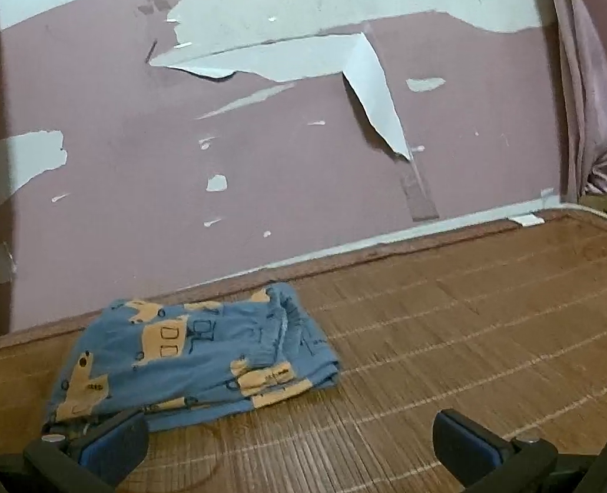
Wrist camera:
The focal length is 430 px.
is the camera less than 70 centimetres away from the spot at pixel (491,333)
yes
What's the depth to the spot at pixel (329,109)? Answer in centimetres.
Estimated at 60.3 centimetres.
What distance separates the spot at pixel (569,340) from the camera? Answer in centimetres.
The depth is 31.0 centimetres.
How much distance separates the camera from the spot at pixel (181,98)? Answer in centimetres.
The depth is 55.7 centimetres.
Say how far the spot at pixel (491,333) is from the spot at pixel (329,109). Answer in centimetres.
Just about 38.9 centimetres.
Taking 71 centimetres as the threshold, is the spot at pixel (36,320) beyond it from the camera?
no
